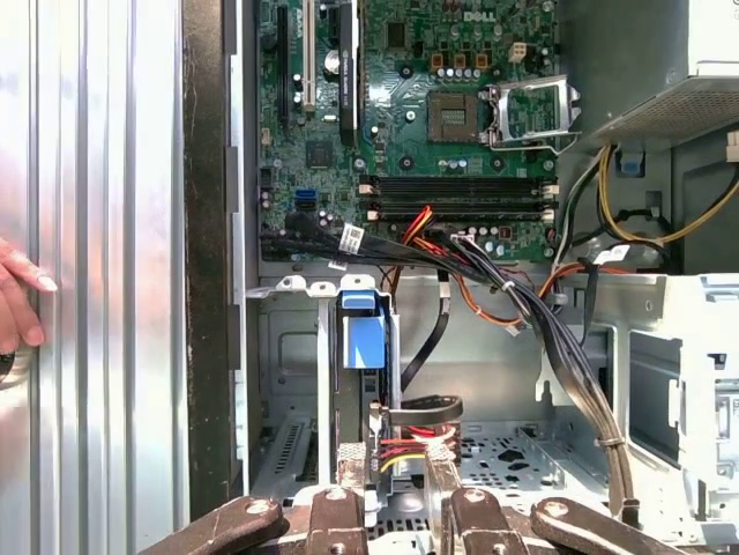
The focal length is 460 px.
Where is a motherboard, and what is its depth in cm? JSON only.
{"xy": [401, 106], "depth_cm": 37.4}
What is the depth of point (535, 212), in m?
0.37
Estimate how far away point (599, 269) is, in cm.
31.0
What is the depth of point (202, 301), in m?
0.22
